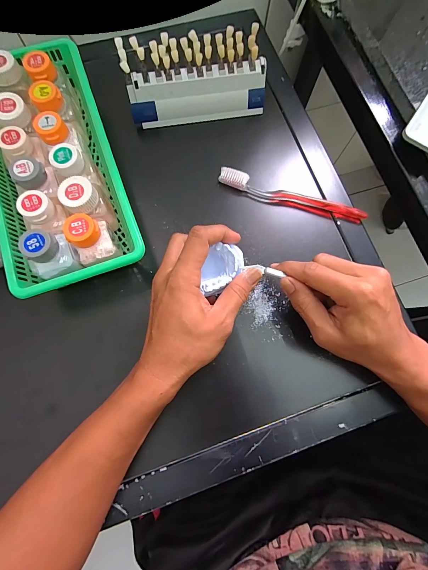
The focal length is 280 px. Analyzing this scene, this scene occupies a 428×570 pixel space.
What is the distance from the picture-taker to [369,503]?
0.386 metres

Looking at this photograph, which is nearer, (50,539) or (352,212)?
(50,539)

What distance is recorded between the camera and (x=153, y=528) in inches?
15.49

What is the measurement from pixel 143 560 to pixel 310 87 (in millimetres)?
939

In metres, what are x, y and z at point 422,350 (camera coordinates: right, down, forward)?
(0.206, 0.065, 0.281)

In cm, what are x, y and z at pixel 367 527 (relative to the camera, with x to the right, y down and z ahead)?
(18.4, 29.2, 34.1)

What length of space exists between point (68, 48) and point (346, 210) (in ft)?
1.298

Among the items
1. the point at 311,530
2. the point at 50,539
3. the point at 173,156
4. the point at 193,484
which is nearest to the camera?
the point at 50,539

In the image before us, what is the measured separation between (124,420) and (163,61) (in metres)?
0.390

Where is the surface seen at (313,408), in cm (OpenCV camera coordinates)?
(10.8, 13.4, 30.9)

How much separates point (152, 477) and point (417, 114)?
1.599 ft

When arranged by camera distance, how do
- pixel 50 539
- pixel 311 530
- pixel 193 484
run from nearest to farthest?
1. pixel 50 539
2. pixel 193 484
3. pixel 311 530

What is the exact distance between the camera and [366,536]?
12.94 inches

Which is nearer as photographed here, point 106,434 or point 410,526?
point 106,434

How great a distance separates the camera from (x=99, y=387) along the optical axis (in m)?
0.305

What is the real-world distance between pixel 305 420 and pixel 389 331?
12.8 cm

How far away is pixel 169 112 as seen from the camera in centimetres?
37.7

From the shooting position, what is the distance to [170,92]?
36.1cm

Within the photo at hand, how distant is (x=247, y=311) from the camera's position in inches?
13.13

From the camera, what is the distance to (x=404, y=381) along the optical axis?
0.895ft

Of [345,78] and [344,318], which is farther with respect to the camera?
[345,78]

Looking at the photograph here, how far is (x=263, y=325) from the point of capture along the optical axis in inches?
12.99

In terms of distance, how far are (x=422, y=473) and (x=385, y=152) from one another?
0.446 m
